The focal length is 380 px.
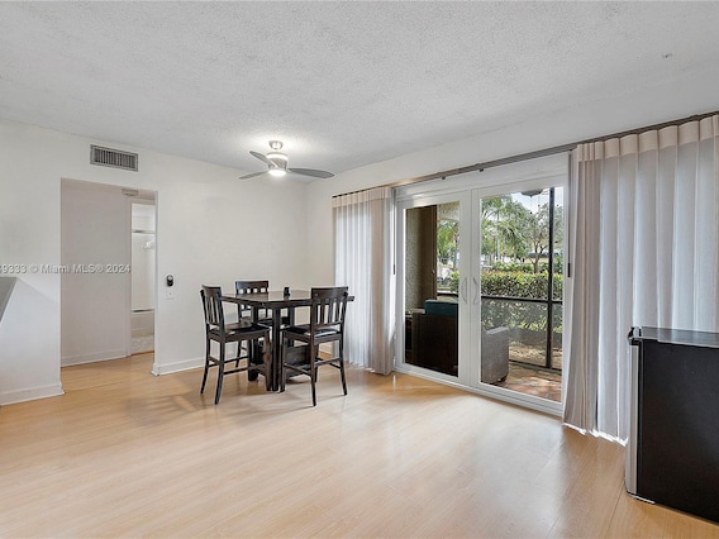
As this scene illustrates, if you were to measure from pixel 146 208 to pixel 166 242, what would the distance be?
3.30 m

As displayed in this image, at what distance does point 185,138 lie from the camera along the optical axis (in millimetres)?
3730

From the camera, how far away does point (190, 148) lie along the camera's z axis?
13.3 feet

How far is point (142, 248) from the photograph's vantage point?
719cm

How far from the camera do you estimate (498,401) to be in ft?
10.9

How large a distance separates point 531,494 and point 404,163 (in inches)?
129

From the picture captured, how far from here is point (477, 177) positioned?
354 centimetres

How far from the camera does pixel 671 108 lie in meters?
2.40

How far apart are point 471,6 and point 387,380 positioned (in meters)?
3.33

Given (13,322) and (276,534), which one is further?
(13,322)

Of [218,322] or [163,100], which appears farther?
[218,322]

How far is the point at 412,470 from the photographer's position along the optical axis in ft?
7.33

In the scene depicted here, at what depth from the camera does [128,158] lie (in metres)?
4.02

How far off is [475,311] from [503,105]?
5.99 ft

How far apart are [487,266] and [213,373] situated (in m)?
3.18

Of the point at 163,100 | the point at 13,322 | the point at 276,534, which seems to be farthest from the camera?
the point at 13,322

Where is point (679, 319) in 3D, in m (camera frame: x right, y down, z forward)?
(2.03, 0.32, 2.32)

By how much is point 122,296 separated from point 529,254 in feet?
16.5

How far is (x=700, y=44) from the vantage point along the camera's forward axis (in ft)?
6.59

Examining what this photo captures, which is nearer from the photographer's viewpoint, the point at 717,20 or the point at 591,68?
the point at 717,20

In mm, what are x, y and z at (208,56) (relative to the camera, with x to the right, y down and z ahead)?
(-886, -1253, 2247)

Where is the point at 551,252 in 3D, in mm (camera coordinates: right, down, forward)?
(1614, -143, 3103)

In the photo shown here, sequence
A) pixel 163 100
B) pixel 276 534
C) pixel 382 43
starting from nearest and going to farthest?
pixel 276 534
pixel 382 43
pixel 163 100
